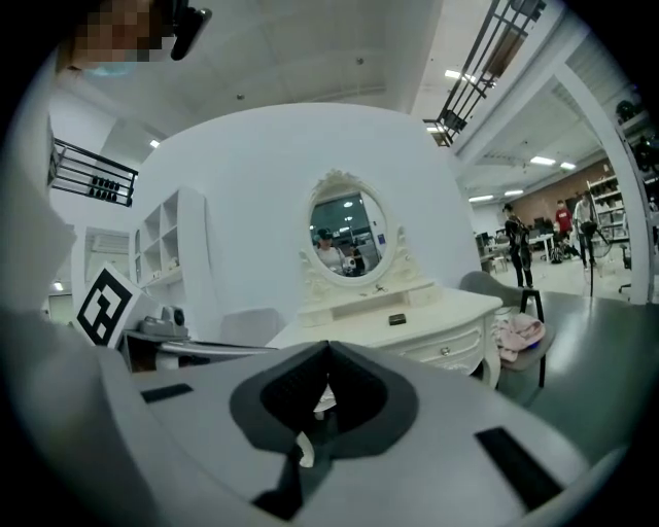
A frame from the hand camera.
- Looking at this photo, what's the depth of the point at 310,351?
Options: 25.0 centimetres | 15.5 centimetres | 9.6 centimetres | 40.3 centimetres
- 9.6 centimetres
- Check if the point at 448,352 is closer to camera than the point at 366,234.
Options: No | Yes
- Yes
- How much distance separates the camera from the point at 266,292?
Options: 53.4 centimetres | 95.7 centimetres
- 95.7 centimetres
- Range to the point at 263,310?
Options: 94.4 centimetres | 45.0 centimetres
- 94.4 centimetres
